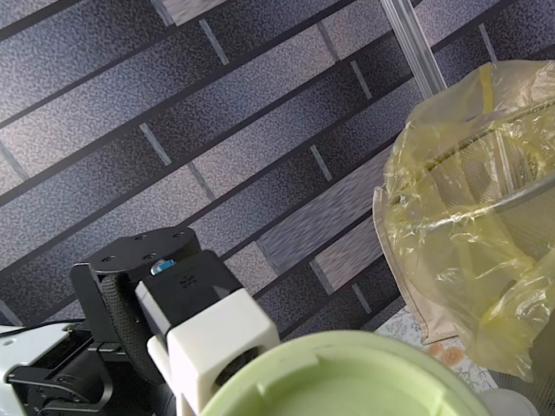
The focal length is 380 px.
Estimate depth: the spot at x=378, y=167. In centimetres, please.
In this image, the depth of the spot at x=378, y=167 is roughly 76.7 cm.

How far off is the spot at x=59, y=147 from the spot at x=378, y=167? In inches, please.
The distance from the spot at x=378, y=167 to the spot at x=59, y=147 is 21.5 in.

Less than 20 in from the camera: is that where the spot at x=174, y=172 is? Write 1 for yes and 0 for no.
0

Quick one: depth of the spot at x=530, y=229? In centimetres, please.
The estimated depth of the spot at x=530, y=229 from the camera is 24.6 cm.

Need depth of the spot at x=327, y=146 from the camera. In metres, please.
The spot at x=327, y=146 lies at roughly 0.746 m from the camera.

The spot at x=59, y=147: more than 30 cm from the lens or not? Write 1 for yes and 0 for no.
1

